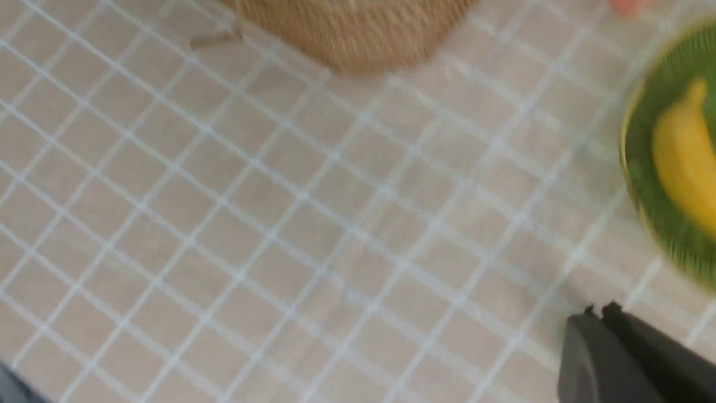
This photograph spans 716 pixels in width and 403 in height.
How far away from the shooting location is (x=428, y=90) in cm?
45.6

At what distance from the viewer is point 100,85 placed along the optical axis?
0.49 metres

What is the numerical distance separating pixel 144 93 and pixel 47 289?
0.565ft

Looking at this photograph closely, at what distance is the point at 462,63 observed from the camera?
0.46 meters

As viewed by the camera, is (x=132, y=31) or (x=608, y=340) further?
(x=132, y=31)

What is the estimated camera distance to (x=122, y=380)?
0.43m

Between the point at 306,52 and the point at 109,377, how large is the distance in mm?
289

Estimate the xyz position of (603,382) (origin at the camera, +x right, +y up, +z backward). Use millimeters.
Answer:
(37, -27, -85)

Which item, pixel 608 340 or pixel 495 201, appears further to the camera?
pixel 495 201

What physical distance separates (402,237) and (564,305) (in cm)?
12.6

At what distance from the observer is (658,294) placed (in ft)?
1.32

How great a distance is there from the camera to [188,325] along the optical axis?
43.6 centimetres

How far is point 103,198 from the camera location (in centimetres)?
46.7

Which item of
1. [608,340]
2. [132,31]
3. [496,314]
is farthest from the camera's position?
[132,31]

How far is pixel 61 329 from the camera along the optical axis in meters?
0.45

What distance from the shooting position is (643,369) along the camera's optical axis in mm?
87

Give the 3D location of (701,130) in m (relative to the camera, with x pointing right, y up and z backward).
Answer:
(0.227, 0.047, -0.378)

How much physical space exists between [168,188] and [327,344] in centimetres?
17.7

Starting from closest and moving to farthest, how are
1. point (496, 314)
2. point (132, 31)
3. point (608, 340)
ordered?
point (608, 340)
point (496, 314)
point (132, 31)

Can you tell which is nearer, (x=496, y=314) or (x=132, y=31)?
(x=496, y=314)

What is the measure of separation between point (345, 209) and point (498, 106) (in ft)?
0.47

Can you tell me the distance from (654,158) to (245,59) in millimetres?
321

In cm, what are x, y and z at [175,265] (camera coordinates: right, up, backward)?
(-14.0, -4.9, -44.7)
